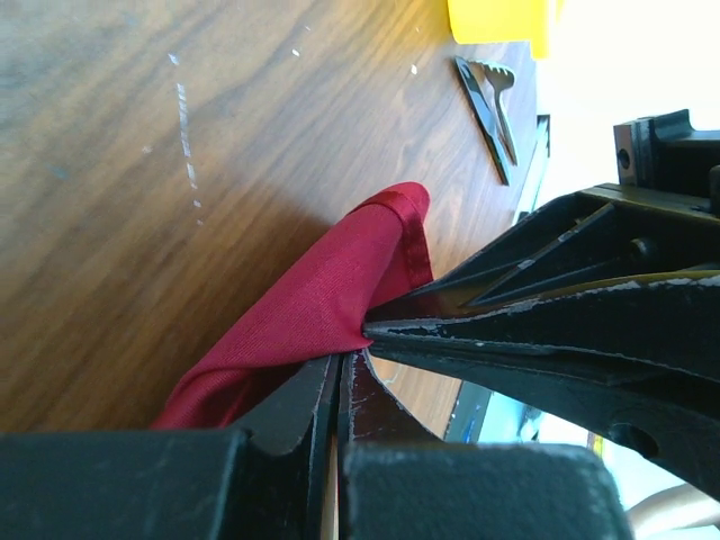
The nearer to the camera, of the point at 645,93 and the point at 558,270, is the point at 558,270.
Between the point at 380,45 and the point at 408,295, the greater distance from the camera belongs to the point at 380,45.
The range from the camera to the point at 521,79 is 49.5 centimetres.
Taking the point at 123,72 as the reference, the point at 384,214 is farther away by 4.2 centimetres.
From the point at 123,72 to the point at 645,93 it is 68.9 centimetres.
